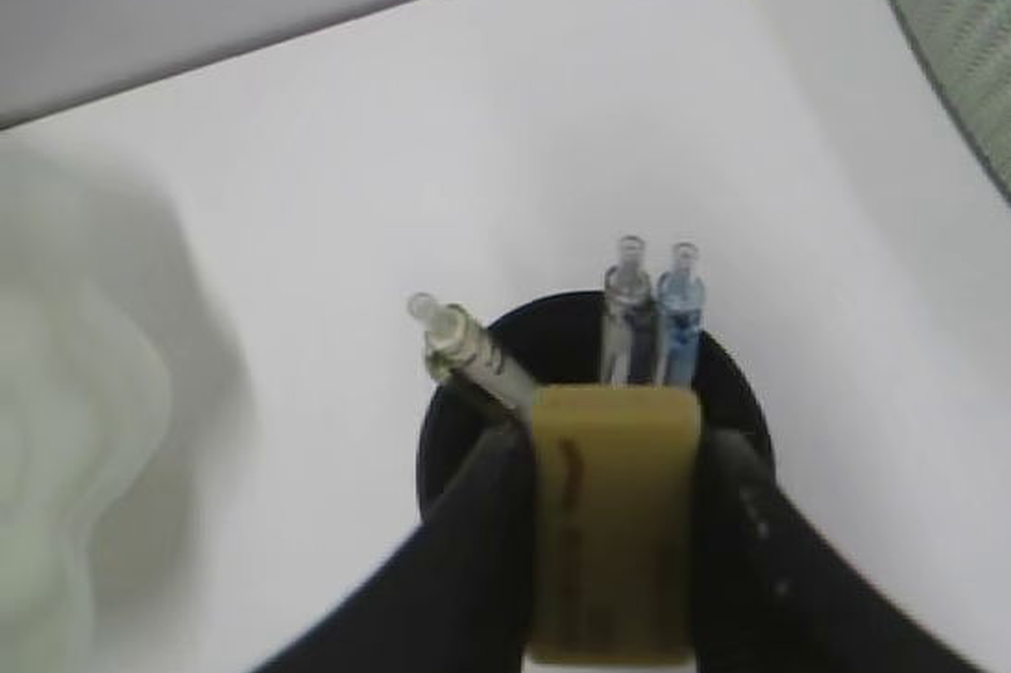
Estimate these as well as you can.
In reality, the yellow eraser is 0.7 inches wide.
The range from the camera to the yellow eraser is 4.3 inches.
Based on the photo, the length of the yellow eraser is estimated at 1.3 inches.
